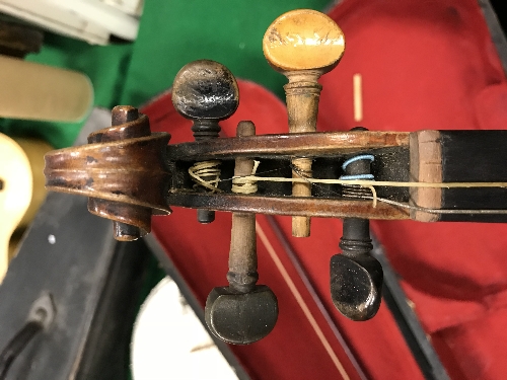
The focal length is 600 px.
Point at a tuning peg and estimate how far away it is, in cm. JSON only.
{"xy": [303, 70], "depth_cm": 16.8}
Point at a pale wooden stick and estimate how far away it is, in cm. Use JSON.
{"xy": [358, 97], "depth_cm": 27.5}
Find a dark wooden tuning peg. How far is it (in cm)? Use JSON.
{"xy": [241, 292], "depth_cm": 17.8}
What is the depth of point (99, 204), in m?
0.162
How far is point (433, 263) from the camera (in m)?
0.264
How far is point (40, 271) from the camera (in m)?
0.285
